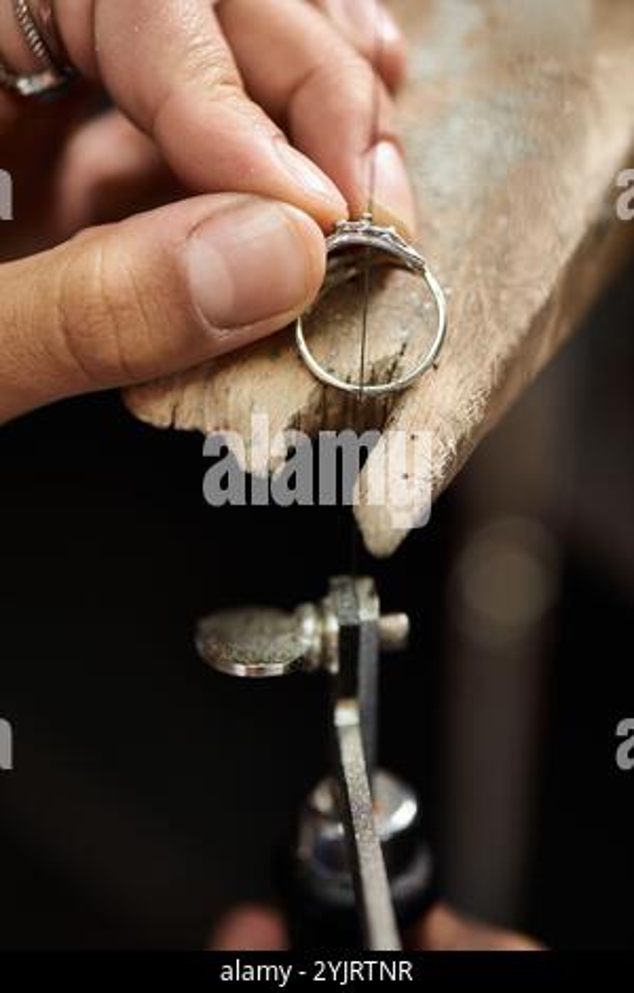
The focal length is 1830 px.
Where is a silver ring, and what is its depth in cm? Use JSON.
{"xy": [396, 258], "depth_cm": 25.9}
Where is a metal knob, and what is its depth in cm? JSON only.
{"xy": [284, 639], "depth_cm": 25.0}
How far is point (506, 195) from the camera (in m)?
0.284
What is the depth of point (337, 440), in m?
0.255
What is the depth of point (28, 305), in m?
0.250
